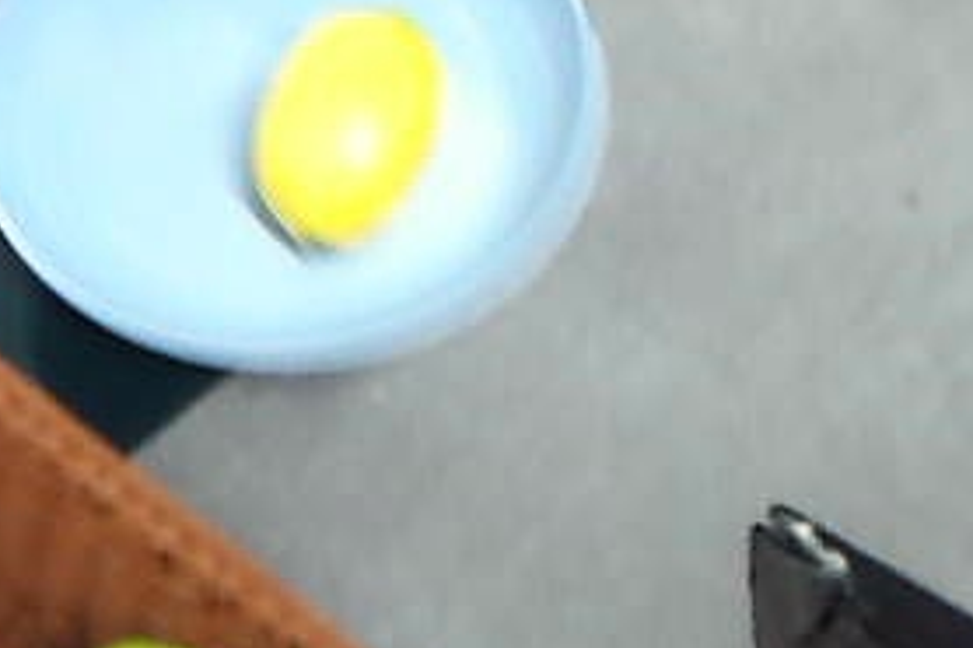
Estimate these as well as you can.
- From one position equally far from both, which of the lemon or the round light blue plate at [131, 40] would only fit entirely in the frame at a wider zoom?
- The round light blue plate.
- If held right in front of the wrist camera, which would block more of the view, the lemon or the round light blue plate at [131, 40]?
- The round light blue plate.
